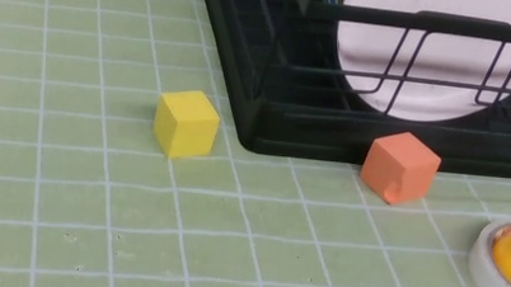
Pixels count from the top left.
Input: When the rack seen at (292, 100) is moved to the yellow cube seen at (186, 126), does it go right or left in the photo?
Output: Left
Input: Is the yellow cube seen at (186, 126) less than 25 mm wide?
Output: No
